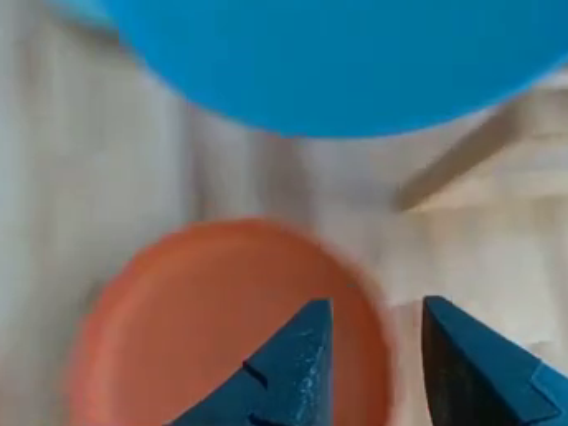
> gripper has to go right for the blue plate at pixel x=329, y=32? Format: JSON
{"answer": false}
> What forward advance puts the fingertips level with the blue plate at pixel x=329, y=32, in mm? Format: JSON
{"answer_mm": 88}
